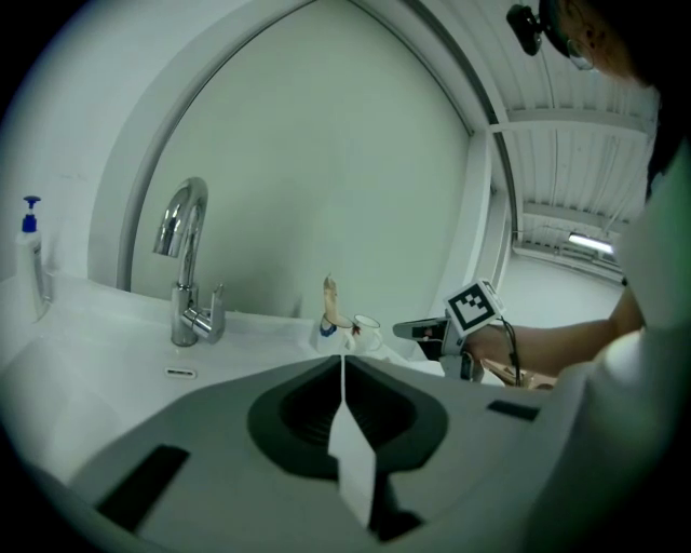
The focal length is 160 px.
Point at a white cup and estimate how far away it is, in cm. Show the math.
Pixel: (335, 337)
Endpoints: (317, 334), (351, 334)
Size in pixels = 351 - 317 = 34 px
Physical size ≈ 7.8 cm
Distance from the camera = focal length * physical size / size in pixels = 160 * 7.8 / 34 = 36.7 cm
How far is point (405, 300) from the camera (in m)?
0.897
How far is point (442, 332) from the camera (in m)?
0.233
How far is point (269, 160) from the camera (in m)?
0.375
